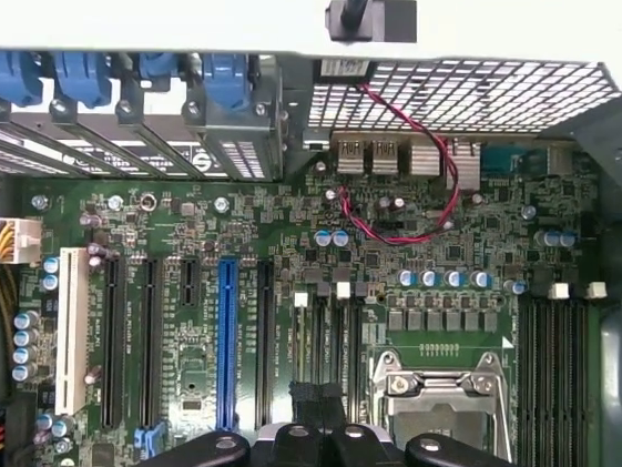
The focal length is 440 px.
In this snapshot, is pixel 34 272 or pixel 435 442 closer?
pixel 435 442

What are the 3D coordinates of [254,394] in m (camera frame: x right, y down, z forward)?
(-0.031, 0.088, 0.238)

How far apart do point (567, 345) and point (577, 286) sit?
0.037 meters

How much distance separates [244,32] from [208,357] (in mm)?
188

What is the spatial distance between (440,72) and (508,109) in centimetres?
5.2

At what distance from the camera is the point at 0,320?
0.228 meters

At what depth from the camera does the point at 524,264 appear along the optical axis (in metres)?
0.249

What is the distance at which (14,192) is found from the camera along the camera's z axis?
233 mm

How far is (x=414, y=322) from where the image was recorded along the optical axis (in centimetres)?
23.8

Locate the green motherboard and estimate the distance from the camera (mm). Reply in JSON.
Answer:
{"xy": [462, 241], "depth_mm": 247}

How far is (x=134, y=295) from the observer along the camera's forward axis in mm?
236

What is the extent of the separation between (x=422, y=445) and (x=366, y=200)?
0.163 metres

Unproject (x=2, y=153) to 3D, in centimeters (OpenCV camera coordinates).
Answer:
(-12.8, -3.3, 17.6)

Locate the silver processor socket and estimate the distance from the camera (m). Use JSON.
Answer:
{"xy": [435, 389], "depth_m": 0.237}

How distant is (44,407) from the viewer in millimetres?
229

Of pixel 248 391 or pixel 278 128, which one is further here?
pixel 248 391

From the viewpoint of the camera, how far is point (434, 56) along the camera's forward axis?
0.095 metres

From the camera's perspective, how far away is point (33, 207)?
23.5cm

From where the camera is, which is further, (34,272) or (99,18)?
(34,272)
